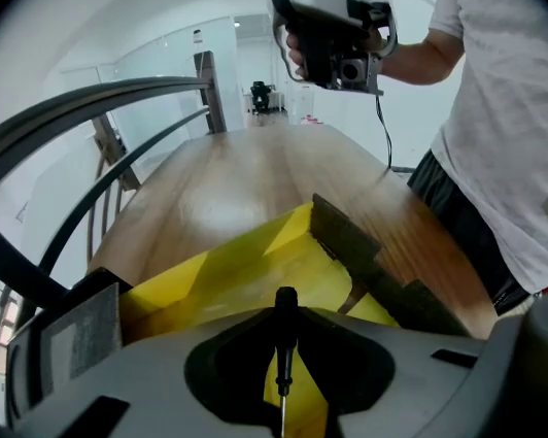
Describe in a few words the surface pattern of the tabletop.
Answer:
Brown wood grain
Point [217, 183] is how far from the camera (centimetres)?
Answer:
around 26.5 cm
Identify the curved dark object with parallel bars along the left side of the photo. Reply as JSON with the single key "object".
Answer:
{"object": "railing"}
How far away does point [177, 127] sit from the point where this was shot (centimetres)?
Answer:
around 62.7 cm
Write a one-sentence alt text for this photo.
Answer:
A wide-angle gripper view shows an open yellow-lined box on a wooden table, with a person in a white shirt holding a device at the right.
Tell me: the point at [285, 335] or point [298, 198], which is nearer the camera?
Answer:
the point at [285, 335]
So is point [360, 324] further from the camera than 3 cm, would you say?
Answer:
yes
